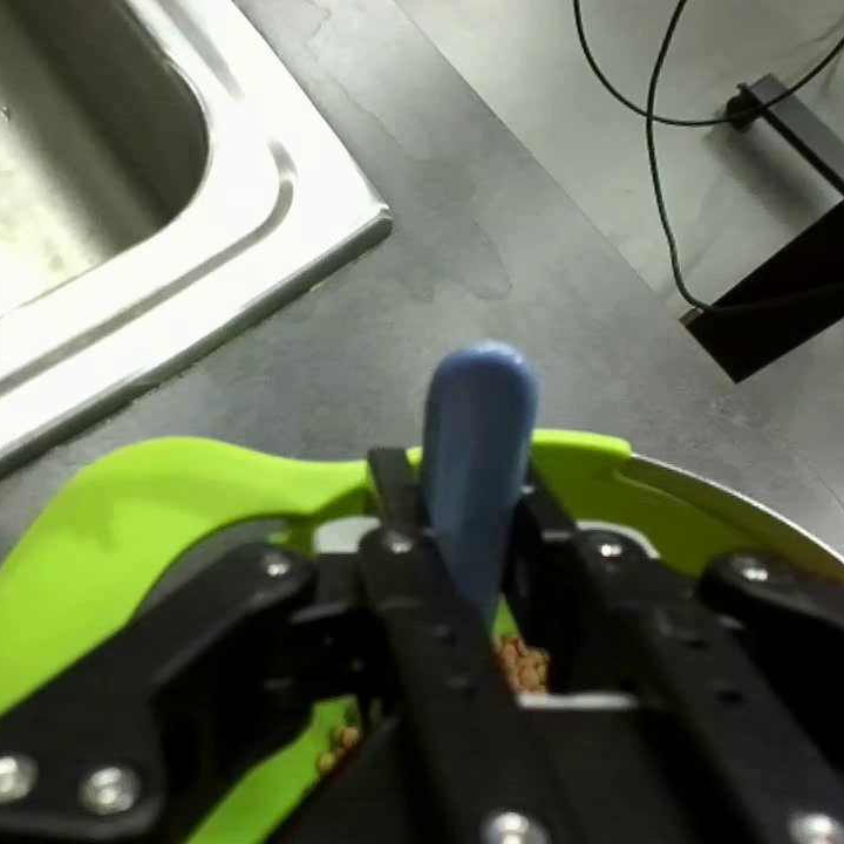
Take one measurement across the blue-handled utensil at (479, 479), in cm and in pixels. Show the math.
True size ≈ 1.8 cm
Edge pixels: (420, 469), (524, 487)
Apparent size = √((524 − 420)² + (487 − 469)²) = 106 px
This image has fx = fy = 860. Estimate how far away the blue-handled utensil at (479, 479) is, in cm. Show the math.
Distance from the camera = focal length × true size / apparent size = 860 × 1.8 / 106 = 14.6 cm
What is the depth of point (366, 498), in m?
0.19
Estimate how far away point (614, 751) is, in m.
0.09
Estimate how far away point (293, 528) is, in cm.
18.3
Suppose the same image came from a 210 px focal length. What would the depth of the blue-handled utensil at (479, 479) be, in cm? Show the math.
Distance from the camera = focal length × true size / apparent size = 210 × 1.8 / 106 = 3.6 cm
